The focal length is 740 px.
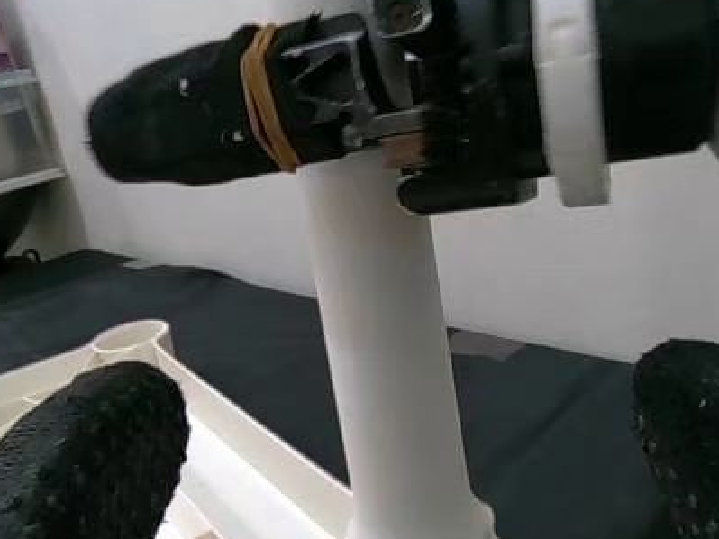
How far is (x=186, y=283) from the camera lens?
79.7cm

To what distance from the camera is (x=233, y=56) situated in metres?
0.165

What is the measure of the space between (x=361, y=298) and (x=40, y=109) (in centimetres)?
83.4

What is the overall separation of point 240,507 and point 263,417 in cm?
10.2

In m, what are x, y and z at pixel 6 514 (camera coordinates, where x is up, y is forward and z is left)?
(-0.021, 0.061, 0.031)

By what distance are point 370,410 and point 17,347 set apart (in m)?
0.558

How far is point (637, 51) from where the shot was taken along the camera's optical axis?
0.439 feet

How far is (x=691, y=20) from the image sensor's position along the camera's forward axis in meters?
0.131

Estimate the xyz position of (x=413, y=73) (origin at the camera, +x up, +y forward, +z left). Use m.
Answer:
(0.039, 0.149, -0.011)

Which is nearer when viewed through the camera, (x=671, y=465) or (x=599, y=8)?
(x=671, y=465)

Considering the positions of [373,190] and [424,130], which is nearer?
[424,130]

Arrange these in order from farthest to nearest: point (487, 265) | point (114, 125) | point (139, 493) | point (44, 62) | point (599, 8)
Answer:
1. point (44, 62)
2. point (487, 265)
3. point (114, 125)
4. point (599, 8)
5. point (139, 493)

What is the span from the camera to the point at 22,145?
89.8 cm

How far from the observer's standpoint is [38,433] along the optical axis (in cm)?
7.3

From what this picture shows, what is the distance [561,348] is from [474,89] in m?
0.377

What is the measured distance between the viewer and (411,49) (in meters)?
0.146

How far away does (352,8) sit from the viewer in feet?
0.586

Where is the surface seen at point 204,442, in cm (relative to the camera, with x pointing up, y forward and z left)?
(-9.7, 40.0, 8.7)

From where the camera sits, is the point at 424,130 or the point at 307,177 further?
the point at 307,177

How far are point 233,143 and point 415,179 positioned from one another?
4.3 cm

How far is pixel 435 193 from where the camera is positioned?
0.167 m

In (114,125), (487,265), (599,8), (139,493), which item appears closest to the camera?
(139,493)

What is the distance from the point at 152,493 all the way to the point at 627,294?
1.362 ft
